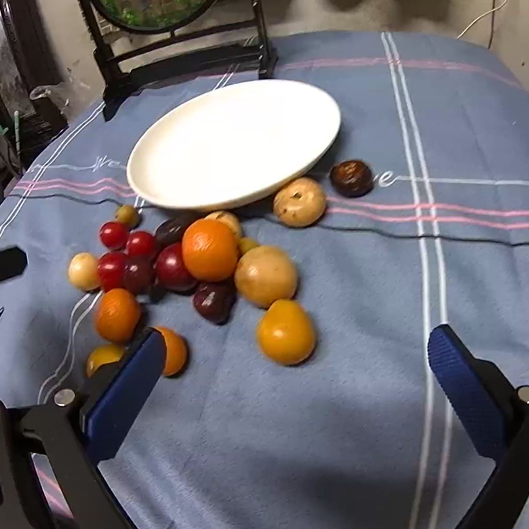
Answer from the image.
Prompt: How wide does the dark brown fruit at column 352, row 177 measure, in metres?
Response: about 0.040 m

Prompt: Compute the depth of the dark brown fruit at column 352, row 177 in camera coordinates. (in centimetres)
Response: about 28.8 cm

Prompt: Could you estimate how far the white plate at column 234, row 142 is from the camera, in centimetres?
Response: about 37.2 cm

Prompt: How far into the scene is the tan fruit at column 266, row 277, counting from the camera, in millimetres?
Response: about 219 mm

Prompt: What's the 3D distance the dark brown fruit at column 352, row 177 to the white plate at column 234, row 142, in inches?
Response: about 6.5 in

